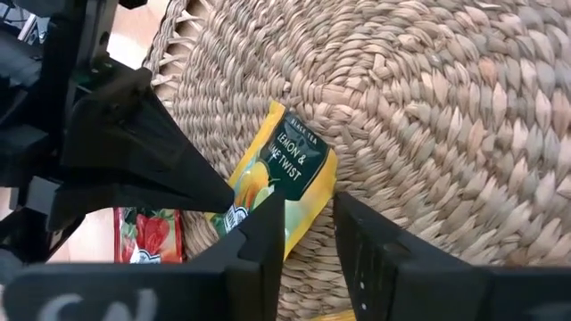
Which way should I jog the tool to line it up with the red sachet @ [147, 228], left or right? left
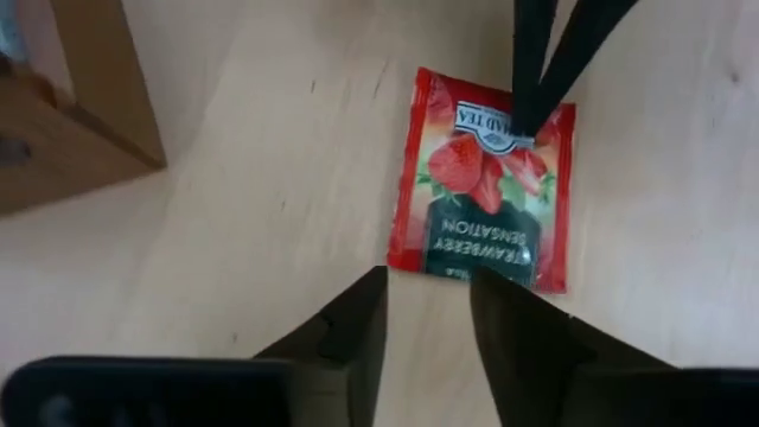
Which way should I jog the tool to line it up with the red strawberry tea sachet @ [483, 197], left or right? right
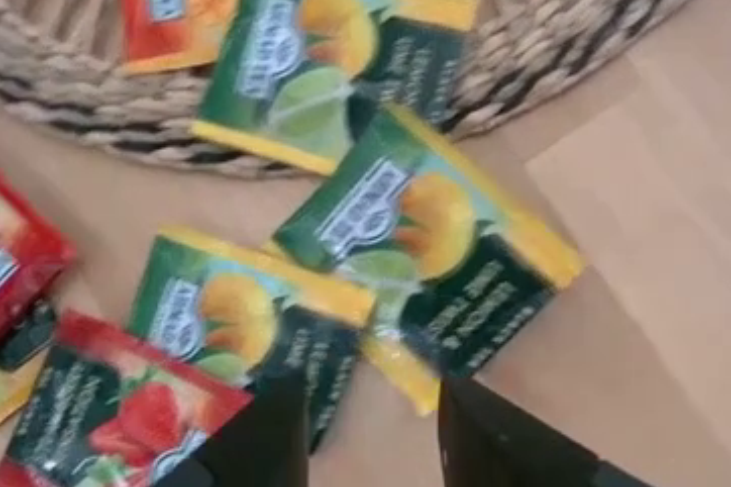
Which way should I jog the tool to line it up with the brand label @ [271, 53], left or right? left
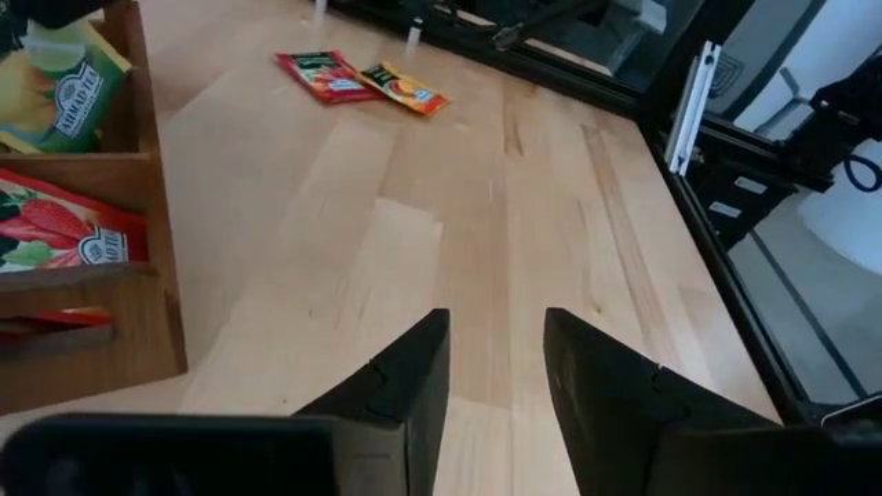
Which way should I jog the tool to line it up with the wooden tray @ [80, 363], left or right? left
